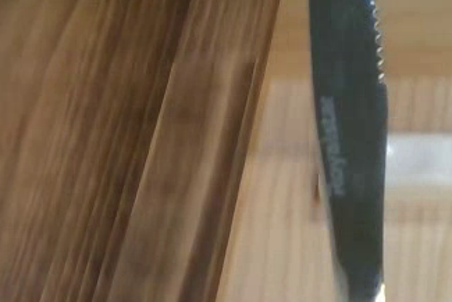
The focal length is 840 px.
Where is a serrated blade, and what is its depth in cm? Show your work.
Pixel: (348, 155)
Edges: (322, 158), (386, 153)
Size in the image = sqrt((386 - 322)^2 + (158 - 153)^2) = 64 px
Real size: about 1.2 cm
Distance = focal length * real size / size in the image = 840 * 1.2 / 64 = 15.8 cm
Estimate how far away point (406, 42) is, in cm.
55.3
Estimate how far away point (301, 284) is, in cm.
51.7
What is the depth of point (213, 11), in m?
0.497
